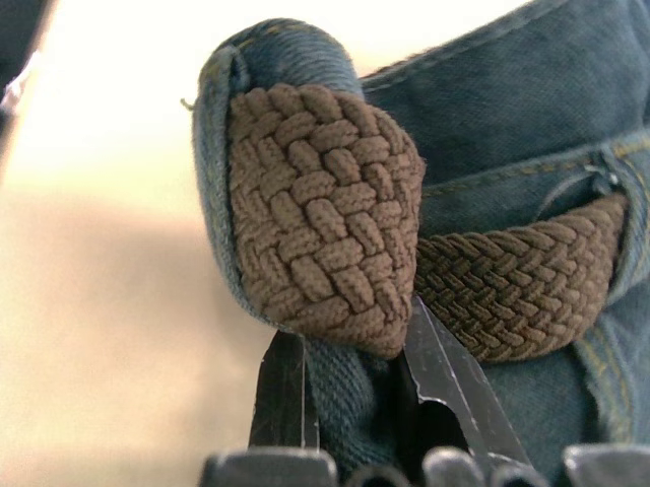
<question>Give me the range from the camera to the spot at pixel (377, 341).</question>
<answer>0.061 m</answer>
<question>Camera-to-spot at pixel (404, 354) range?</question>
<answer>0.066 m</answer>
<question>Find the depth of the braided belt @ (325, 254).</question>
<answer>0.058 m</answer>
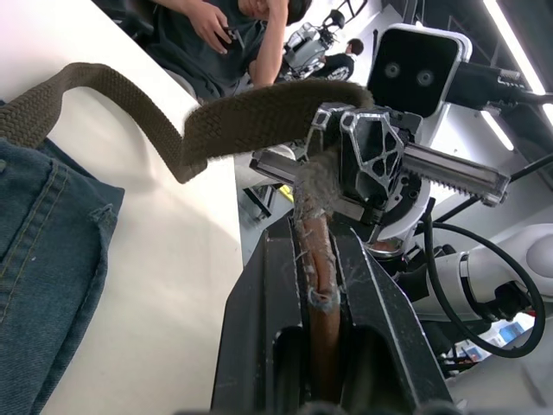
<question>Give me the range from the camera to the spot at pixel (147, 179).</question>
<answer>0.331 m</answer>
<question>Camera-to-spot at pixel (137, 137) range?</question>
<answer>0.359 m</answer>
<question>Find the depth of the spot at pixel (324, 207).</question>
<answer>0.077 m</answer>
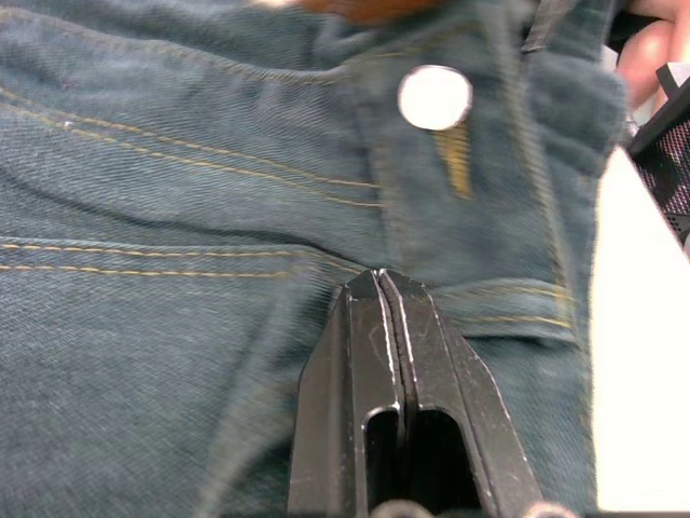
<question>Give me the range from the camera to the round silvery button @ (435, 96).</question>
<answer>0.115 m</answer>
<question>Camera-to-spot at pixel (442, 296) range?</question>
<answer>0.095 m</answer>
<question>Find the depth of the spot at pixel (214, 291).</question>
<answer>0.091 m</answer>
